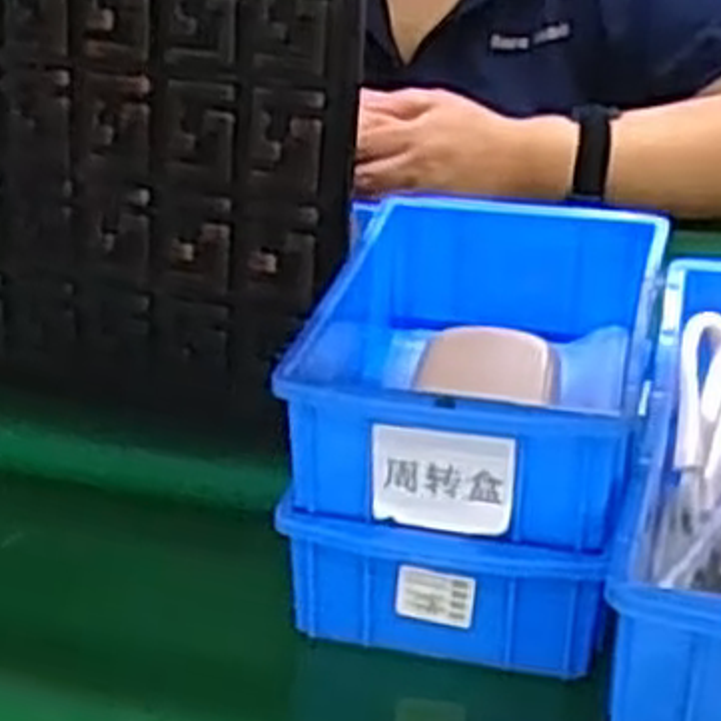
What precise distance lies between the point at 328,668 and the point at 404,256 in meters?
0.212

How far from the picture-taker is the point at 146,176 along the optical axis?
2.377 ft

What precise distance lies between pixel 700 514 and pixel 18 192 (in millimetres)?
390

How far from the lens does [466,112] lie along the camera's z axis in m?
0.966

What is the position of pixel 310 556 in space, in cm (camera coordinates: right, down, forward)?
(-2.0, 7.9, 56.5)

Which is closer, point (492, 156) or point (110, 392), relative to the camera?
point (110, 392)

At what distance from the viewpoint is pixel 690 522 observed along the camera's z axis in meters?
0.620

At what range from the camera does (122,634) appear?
923 mm

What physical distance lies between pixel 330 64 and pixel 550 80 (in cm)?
39.3

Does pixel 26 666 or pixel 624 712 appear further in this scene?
pixel 26 666

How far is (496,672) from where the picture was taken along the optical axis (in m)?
0.576

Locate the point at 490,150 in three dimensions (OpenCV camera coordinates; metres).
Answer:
(0.085, -0.139, 0.957)

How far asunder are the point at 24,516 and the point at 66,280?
20.2cm

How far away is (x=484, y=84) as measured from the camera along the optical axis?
1056 millimetres

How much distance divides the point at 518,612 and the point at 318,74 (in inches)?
11.06

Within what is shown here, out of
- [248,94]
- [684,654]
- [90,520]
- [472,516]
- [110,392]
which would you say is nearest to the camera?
[684,654]

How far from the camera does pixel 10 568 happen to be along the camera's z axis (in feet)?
2.964

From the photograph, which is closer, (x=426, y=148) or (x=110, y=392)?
(x=110, y=392)

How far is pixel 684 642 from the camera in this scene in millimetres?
485

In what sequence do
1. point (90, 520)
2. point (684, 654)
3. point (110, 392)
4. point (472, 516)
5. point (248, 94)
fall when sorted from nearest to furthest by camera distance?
point (684, 654) < point (472, 516) < point (248, 94) < point (110, 392) < point (90, 520)

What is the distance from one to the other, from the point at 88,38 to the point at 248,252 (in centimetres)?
13.5

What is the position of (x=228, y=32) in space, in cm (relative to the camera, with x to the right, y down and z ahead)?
(-6.5, -15.9, 69.1)

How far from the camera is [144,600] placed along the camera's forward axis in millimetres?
917
